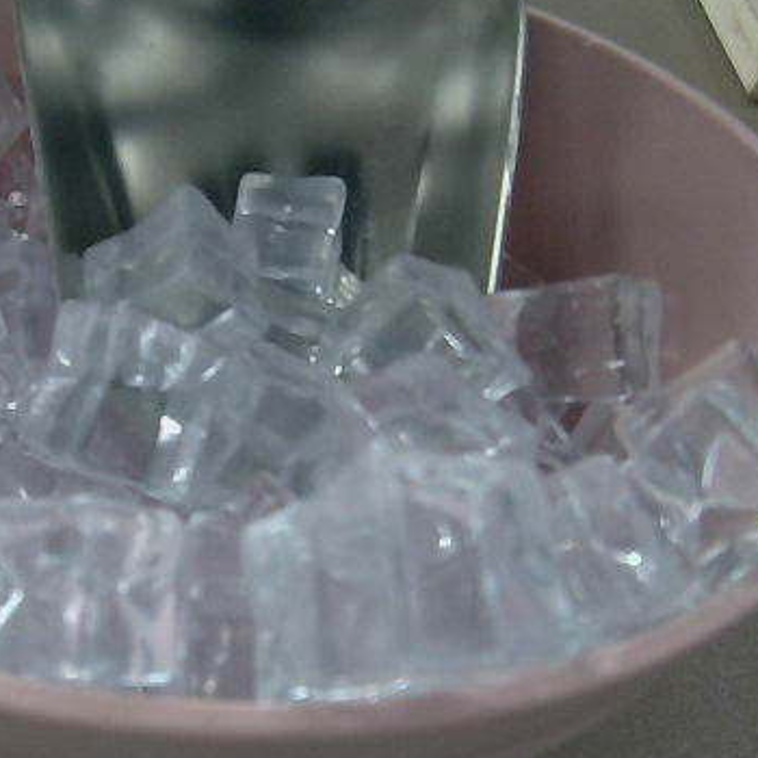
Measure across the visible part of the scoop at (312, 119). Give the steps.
Real span ≈ 9.4 cm
Endpoints: (33, 119), (518, 119)
Span in the image = 518 - 33 = 485 px
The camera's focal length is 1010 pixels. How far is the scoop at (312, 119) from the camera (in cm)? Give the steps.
Distance = focal length × real span / span in the image = 1010 × 9.4 / 485 = 19.6 cm
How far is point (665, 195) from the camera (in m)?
0.20
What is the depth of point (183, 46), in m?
0.19
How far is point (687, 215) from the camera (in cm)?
19.6
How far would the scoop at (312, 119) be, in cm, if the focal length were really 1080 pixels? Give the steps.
Distance = focal length × real span / span in the image = 1080 × 9.4 / 485 = 20.9 cm
